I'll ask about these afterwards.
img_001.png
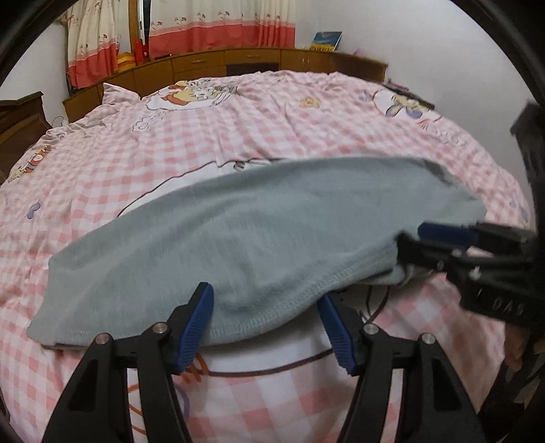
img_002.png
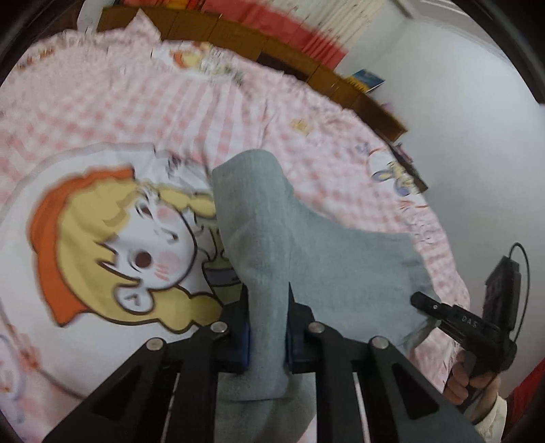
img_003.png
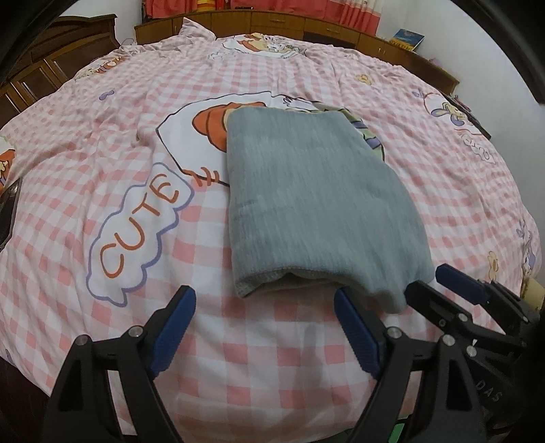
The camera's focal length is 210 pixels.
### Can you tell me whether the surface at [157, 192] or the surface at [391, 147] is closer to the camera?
The surface at [157, 192].

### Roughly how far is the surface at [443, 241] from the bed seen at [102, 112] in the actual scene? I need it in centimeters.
Approx. 59 centimetres.

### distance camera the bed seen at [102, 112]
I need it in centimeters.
Approx. 26 centimetres.

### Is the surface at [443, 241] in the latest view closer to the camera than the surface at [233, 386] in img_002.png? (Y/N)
N.

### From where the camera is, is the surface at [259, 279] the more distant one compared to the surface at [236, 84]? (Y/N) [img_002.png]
N.

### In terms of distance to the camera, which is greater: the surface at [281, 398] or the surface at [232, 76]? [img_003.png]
The surface at [232, 76].

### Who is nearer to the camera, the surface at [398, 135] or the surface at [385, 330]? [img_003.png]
The surface at [385, 330].

